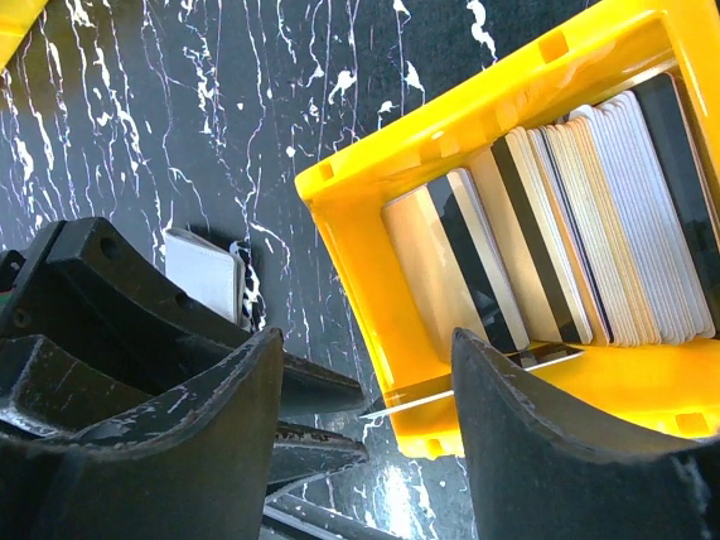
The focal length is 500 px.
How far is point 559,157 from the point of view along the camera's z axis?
6.93 inches

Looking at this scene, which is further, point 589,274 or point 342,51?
point 342,51

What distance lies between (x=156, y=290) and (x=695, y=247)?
18.0 cm

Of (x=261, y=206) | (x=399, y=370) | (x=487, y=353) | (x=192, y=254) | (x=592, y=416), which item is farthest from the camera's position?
(x=192, y=254)

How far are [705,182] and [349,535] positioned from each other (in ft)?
1.066

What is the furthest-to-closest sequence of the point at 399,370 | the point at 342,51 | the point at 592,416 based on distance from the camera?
the point at 342,51 → the point at 399,370 → the point at 592,416

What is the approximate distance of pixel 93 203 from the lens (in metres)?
0.446

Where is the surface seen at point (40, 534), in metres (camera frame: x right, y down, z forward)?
(-0.030, 0.025, 0.047)

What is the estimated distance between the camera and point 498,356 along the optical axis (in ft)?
0.381

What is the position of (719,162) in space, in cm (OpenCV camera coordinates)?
(8.8, -2.6, 11.7)

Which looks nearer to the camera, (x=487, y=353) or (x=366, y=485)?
(x=487, y=353)

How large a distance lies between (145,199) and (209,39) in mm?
145

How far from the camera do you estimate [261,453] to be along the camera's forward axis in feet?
0.390

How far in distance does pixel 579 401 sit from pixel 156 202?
0.369m

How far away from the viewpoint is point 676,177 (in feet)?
0.511

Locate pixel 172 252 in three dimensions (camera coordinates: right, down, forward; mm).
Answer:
(-137, -12, 363)

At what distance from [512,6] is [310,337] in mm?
219

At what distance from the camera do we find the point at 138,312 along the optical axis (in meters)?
0.163

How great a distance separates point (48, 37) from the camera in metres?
0.422

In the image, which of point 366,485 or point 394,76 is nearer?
point 394,76

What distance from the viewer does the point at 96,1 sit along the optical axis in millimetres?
371

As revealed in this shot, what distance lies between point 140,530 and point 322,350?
26.3 cm

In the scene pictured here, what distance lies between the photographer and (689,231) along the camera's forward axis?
0.516ft
